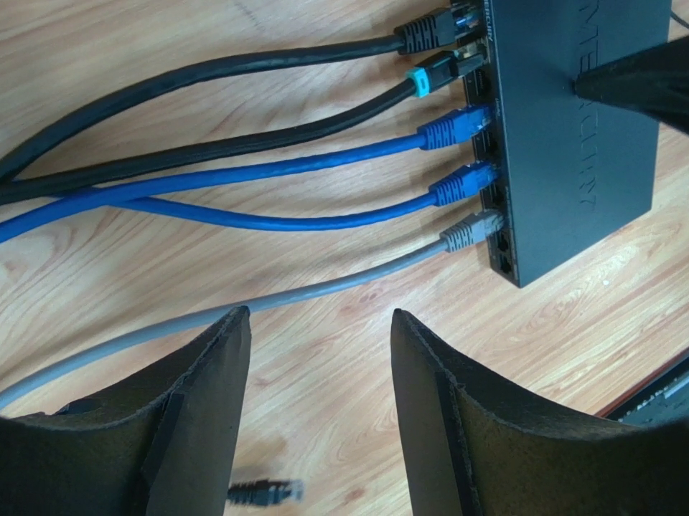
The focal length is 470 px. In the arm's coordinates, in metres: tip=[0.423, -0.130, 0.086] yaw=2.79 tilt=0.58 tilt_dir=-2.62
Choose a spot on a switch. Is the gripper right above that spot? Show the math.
Switch: at (568, 130)
Where the gripper would land: (258, 238)
Gap right in the picture ≈ 0.149 m
Gap up in the picture ≈ 0.044 m
Picture right, in the arm's axes = (cos(yaw), sin(yaw)) = (cos(2.79), sin(2.79)) = (-0.939, 0.344)
Picture up, in the arm's axes = (-sin(yaw), cos(yaw)) = (-0.344, -0.939)
Move = gap right · picture right + gap up · picture up = 0.149 · (-0.939, 0.344) + 0.044 · (-0.344, -0.939) = (-0.155, 0.010) m
Goal = tip + move = (0.423, -0.130) + (-0.155, 0.010) = (0.268, -0.120) m
Distance to move = √((-0.155)² + 0.010²) = 0.155 m
Lined up (within 0.02 m)? 0.155 ≥ 0.02, so no
